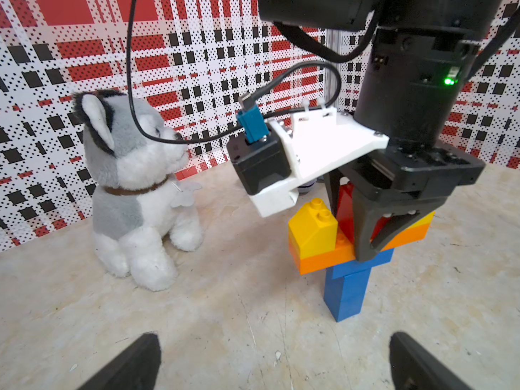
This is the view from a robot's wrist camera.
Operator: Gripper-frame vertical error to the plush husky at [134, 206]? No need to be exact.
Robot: Move the gripper 0.05 m down.
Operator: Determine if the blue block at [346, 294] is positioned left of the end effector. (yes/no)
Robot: no
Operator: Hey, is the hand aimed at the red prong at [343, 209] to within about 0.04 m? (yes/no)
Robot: no
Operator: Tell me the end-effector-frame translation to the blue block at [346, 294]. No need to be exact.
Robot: The gripper should go 0.08 m right, 0.10 m down and 0.12 m forward.
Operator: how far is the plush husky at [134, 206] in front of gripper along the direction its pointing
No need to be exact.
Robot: Still 0.21 m.
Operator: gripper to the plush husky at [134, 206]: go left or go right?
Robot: Left for the plush husky at [134, 206].
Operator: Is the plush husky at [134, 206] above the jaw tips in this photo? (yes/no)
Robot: Yes.
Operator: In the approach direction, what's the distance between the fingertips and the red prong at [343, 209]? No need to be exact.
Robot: I'd say 0.13 m.
